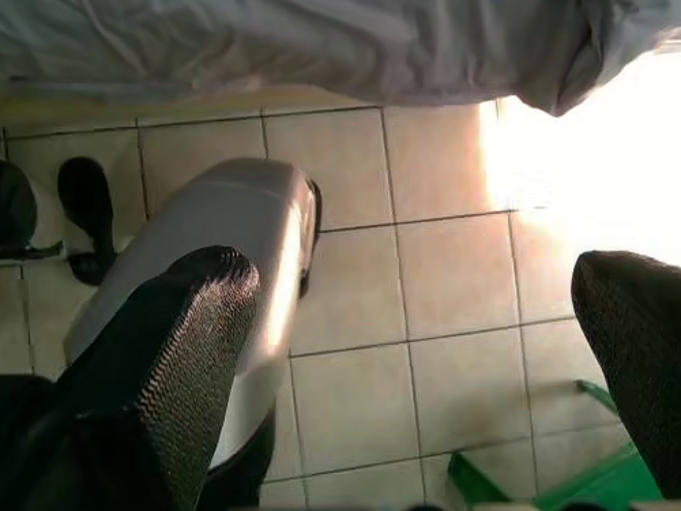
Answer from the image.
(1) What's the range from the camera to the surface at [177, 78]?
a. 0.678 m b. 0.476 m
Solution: b
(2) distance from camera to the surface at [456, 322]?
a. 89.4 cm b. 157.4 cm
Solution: a
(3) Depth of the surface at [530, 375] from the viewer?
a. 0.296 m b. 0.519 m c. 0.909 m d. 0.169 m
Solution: c
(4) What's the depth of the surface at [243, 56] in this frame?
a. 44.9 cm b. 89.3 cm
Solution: a
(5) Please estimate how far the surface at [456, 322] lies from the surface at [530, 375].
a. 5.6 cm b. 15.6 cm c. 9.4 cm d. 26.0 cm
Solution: b
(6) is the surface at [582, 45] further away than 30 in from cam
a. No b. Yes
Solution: a
